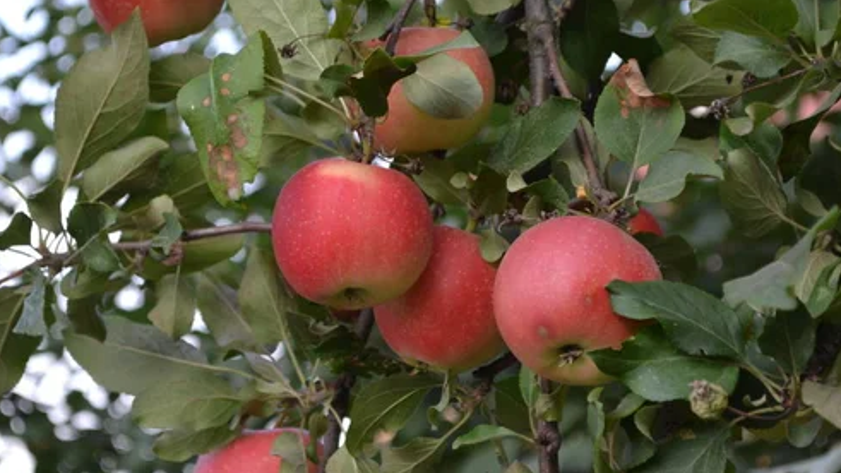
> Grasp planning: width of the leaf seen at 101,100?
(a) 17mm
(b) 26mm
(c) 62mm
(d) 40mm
(d) 40mm
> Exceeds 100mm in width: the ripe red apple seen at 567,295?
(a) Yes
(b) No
(b) No
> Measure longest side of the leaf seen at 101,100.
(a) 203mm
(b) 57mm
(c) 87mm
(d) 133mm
(c) 87mm
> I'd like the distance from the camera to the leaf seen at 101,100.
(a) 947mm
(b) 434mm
(a) 947mm
